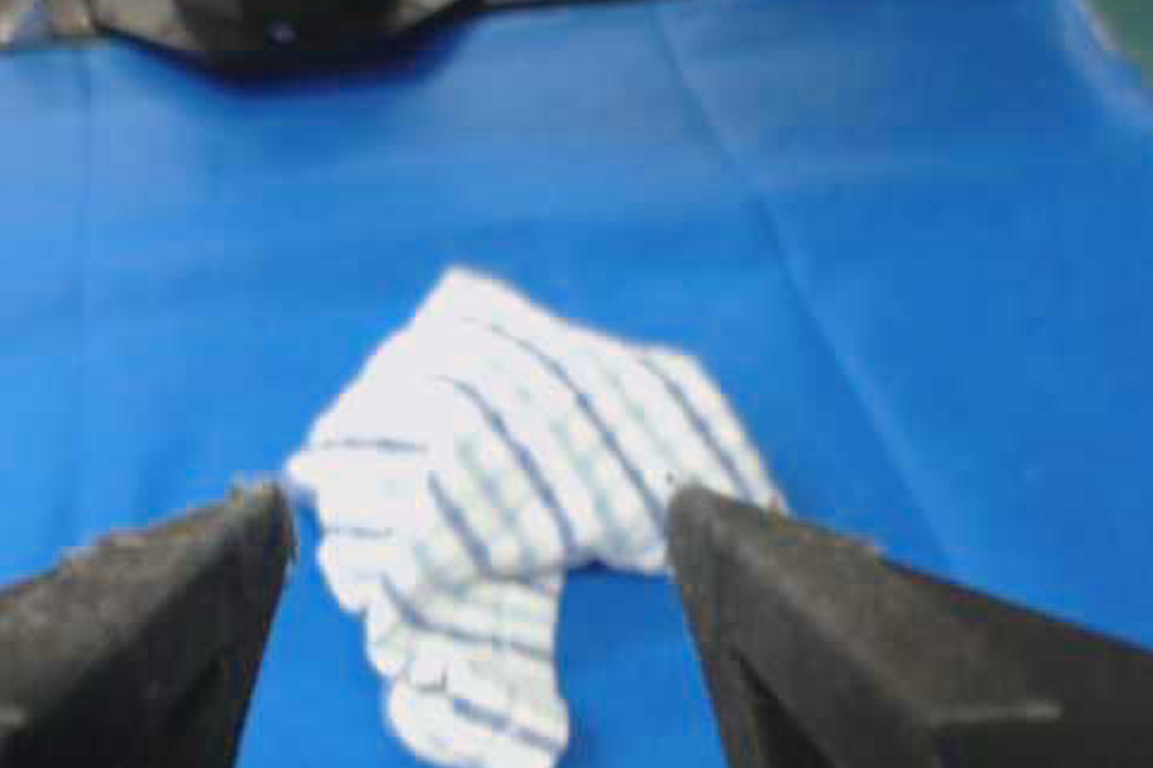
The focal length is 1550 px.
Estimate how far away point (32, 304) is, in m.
0.623
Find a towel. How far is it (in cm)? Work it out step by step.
Pixel: (509, 444)
Opposite edges: (375, 667), (648, 347)
Size in the image = √((648 − 375)² + (667 − 347)²) = 421 px
True size ≈ 13.1 cm
Depth = focal length × true size ÷ size in the image = 1550 × 13.1 ÷ 421 = 48.2 cm
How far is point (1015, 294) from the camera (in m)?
0.609
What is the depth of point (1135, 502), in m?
0.514
